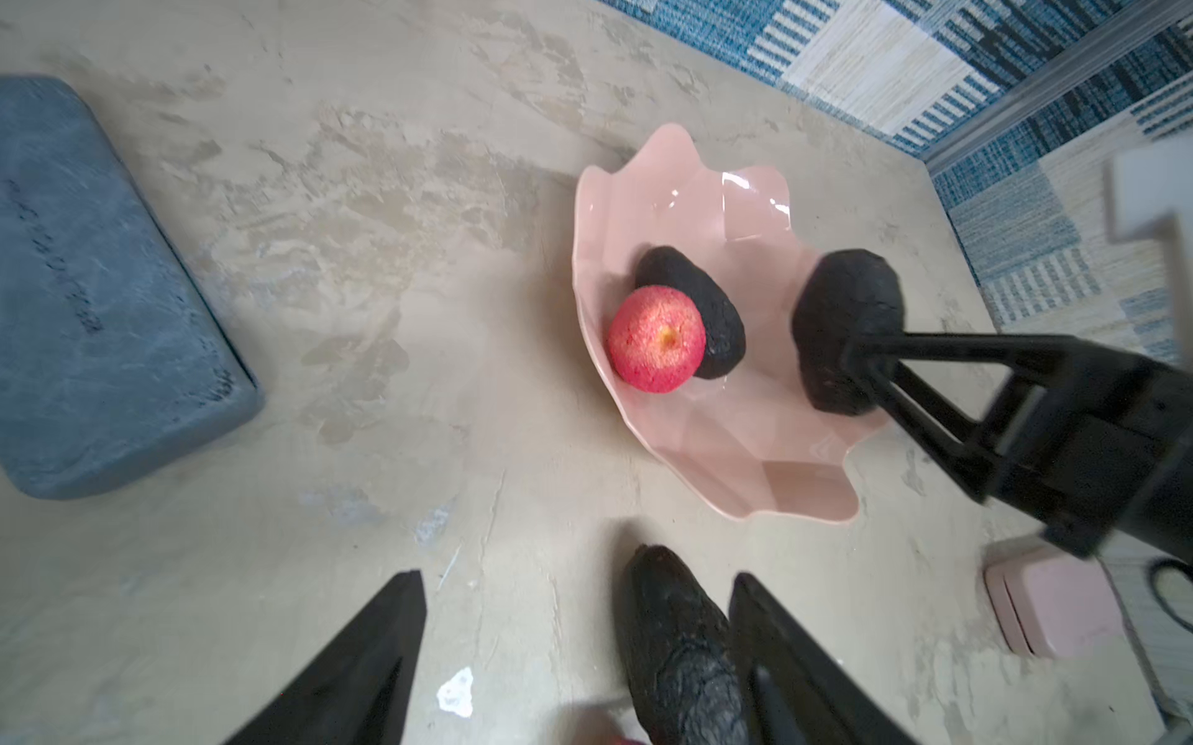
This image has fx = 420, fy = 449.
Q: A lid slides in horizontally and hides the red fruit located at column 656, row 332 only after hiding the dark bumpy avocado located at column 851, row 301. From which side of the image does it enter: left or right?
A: right
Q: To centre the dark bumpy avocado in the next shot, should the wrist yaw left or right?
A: right
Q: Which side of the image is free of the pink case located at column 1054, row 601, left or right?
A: left
